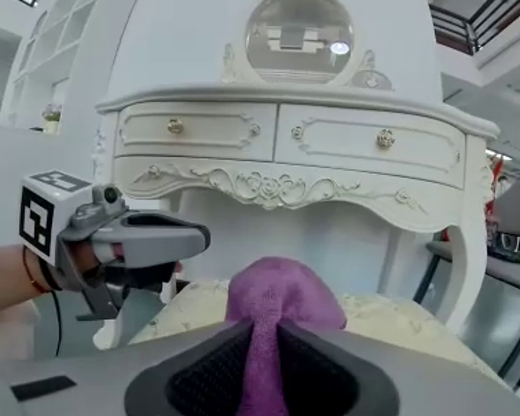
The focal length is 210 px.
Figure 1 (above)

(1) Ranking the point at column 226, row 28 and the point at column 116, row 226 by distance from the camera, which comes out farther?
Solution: The point at column 226, row 28
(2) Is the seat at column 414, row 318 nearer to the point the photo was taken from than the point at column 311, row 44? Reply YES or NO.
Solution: YES
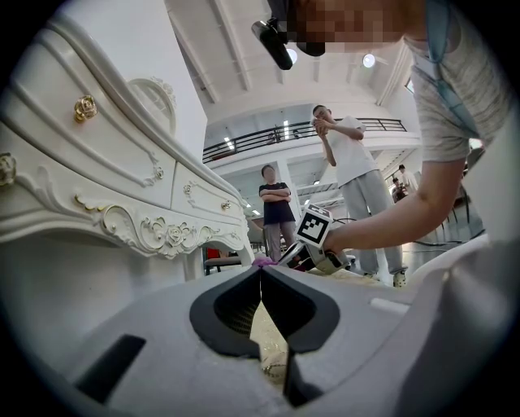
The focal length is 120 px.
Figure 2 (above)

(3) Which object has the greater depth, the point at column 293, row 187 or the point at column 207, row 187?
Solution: The point at column 293, row 187
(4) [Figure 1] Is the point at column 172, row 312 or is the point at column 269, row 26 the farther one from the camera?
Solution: The point at column 269, row 26
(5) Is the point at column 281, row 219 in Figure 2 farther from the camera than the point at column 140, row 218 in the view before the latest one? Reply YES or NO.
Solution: YES
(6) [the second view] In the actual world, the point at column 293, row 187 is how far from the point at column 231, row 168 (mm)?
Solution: 1674 millimetres
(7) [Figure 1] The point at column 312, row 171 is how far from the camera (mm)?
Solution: 380 millimetres
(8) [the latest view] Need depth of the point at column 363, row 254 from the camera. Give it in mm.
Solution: 804 millimetres
